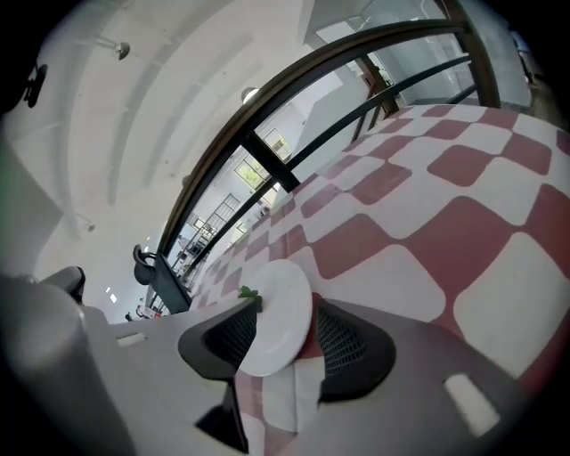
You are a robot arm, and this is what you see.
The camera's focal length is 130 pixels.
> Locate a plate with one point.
x=278, y=314
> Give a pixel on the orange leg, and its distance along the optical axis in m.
I can't see the orange leg here.
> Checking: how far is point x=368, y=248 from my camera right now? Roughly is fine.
0.12 meters
